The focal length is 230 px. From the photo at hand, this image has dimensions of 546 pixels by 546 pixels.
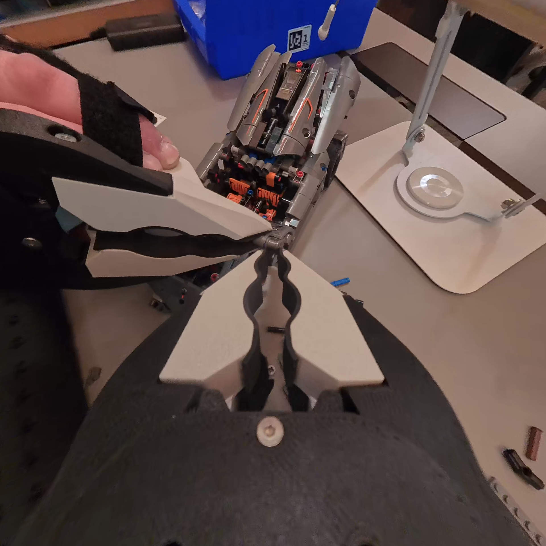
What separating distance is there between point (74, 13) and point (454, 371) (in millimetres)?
750

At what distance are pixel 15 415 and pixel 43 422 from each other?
0.02m

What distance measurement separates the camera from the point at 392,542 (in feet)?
0.12

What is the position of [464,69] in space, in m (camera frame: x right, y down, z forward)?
(0.324, -0.345, 0.389)

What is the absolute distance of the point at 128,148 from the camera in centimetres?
10.0

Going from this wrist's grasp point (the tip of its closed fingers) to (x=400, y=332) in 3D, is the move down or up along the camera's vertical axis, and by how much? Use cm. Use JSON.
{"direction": "down", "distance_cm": 7.0}

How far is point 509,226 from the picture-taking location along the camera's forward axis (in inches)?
10.01

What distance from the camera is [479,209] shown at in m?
0.26

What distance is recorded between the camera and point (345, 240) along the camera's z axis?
253mm

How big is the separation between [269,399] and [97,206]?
17.8 cm

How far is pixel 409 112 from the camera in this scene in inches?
13.46

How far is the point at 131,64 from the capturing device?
390 millimetres

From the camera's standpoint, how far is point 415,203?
0.26 metres

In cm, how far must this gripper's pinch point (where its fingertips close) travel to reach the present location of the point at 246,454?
11.8

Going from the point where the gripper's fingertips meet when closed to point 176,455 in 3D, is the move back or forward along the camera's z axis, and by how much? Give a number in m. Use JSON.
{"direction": "back", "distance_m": 0.107}

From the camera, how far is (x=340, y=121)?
213mm

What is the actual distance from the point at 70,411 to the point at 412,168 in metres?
0.42

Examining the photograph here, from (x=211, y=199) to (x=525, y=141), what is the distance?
17.88 inches

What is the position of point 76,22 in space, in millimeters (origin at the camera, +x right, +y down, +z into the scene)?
(-343, -437, 400)

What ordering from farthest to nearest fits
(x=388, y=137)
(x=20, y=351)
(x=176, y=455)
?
1. (x=388, y=137)
2. (x=20, y=351)
3. (x=176, y=455)

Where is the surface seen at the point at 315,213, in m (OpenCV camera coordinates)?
(0.049, -0.069, 0.267)

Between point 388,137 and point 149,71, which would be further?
point 149,71

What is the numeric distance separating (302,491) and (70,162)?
11.7 centimetres

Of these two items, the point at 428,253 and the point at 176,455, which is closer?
the point at 176,455

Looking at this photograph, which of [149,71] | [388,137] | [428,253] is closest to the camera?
[428,253]

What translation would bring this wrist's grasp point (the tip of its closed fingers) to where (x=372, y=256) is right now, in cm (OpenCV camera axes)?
(10.6, -0.2, 9.2)

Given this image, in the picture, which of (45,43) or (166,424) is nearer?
(166,424)
